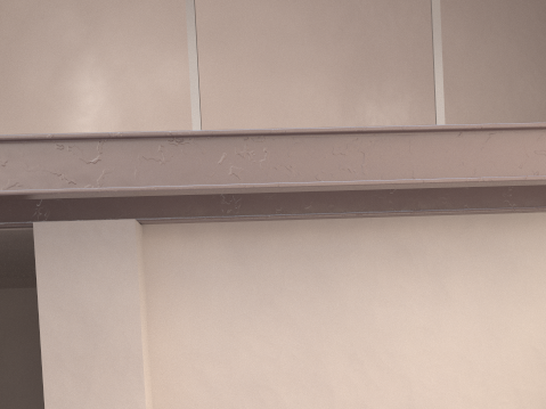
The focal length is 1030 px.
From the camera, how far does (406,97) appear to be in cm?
643

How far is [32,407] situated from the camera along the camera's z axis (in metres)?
6.77

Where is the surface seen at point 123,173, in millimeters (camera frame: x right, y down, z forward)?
(-516, -93, 3816)

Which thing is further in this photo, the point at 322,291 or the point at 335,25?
the point at 335,25

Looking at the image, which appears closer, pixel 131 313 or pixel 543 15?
pixel 131 313

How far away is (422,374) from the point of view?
14.3ft

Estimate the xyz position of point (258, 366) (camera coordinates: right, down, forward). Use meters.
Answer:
(-0.07, 0.68, 4.39)

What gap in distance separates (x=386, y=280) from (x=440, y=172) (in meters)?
0.79

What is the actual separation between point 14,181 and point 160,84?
274cm

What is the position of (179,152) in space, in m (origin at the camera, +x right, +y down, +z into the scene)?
(-0.32, -0.17, 3.82)

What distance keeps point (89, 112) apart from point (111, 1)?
650 millimetres

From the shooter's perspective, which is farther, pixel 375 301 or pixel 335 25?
pixel 335 25

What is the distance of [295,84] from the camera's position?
21.2ft

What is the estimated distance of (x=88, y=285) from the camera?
4.28 metres

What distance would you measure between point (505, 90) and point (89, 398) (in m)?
3.41

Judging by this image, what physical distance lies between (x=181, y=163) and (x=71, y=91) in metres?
2.84

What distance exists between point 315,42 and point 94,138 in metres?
2.91

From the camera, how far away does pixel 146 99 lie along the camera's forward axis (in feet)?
21.2

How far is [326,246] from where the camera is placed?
4468 millimetres

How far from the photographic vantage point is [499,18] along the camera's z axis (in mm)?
6494

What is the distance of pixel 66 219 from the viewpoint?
14.8ft
